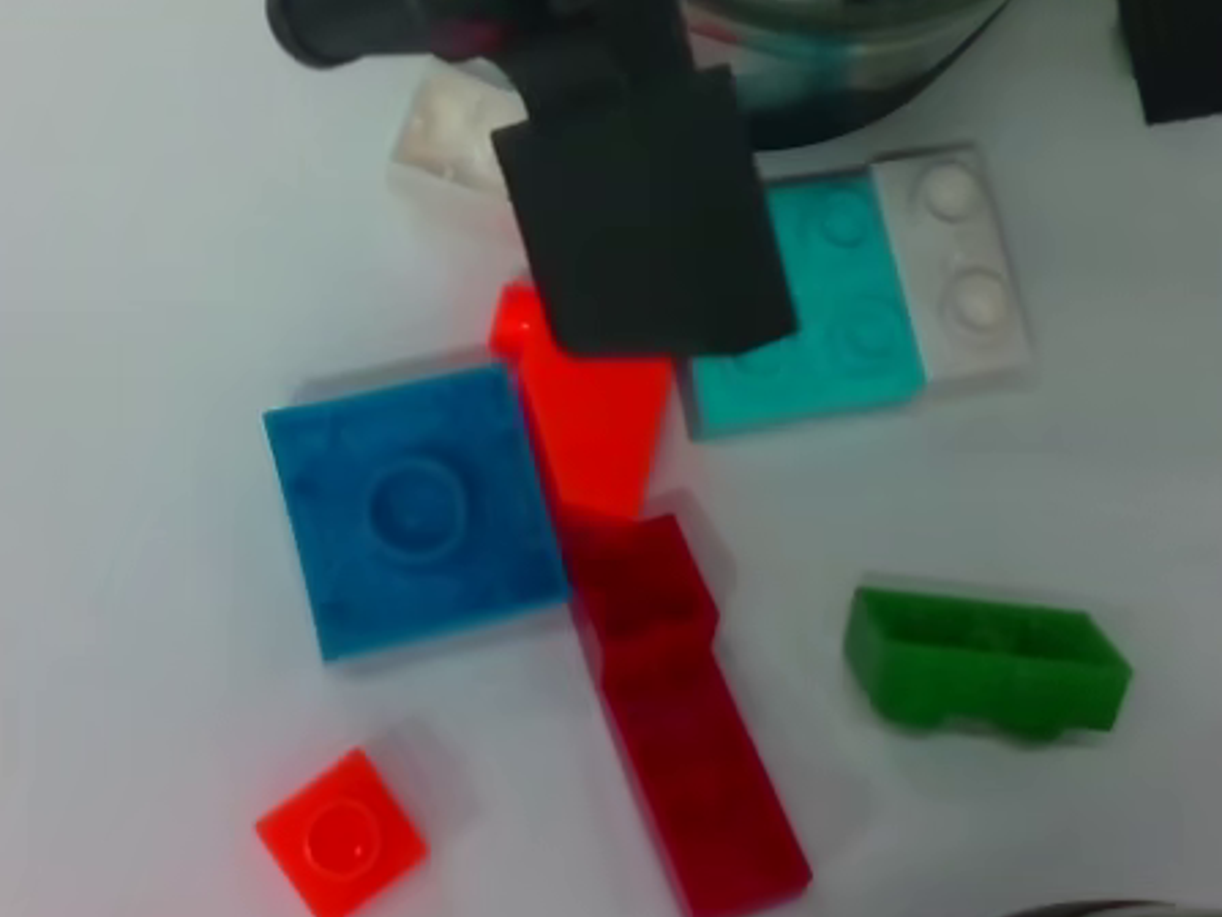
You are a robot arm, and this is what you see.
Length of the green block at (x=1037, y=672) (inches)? 1.4 inches
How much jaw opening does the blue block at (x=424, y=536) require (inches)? 1.2 inches
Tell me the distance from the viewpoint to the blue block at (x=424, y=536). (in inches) 8.2 inches
